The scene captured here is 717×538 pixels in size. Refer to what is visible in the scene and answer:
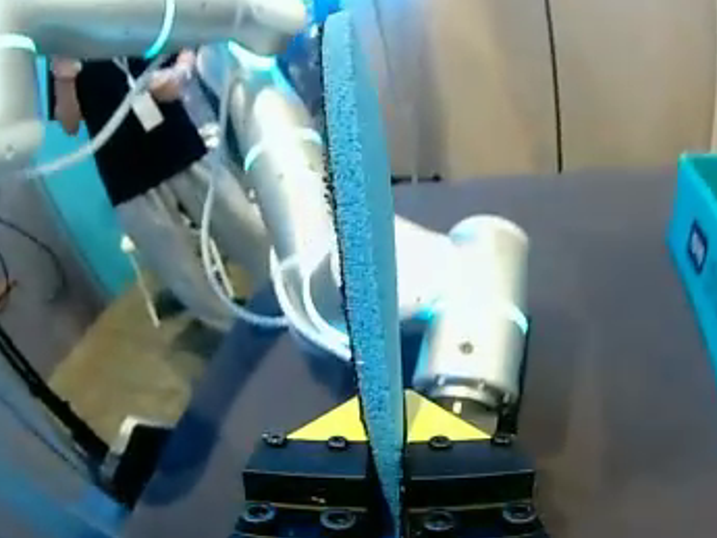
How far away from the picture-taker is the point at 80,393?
1.74m

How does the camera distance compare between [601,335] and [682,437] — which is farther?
[601,335]

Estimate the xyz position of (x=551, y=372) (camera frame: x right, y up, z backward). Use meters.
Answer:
(0.210, -0.118, -0.441)

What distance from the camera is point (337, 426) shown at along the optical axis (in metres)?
0.10

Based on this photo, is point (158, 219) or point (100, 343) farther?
point (100, 343)

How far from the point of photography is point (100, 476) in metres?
0.77

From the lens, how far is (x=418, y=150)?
6.918 feet

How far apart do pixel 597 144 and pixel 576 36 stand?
18.57 inches

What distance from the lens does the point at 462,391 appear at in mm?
341

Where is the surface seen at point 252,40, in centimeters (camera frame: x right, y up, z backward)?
(-14.1, 28.9, -49.5)

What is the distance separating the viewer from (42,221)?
1.86 meters

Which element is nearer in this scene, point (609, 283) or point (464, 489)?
point (464, 489)

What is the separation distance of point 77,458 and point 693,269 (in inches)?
42.78

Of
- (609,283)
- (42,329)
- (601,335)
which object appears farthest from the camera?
(42,329)

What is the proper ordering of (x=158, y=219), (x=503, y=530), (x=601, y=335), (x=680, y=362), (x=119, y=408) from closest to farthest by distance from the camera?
(x=503, y=530), (x=680, y=362), (x=601, y=335), (x=158, y=219), (x=119, y=408)

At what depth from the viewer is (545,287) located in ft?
1.78

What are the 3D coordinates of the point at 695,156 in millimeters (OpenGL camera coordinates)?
(440, 139, -435)

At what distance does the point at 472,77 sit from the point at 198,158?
1183 millimetres

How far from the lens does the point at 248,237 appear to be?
4.703 ft

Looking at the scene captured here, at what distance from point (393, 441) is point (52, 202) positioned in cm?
247.3

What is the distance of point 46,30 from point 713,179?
79.1 cm

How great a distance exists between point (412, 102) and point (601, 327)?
5.589 ft

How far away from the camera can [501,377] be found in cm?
34.5
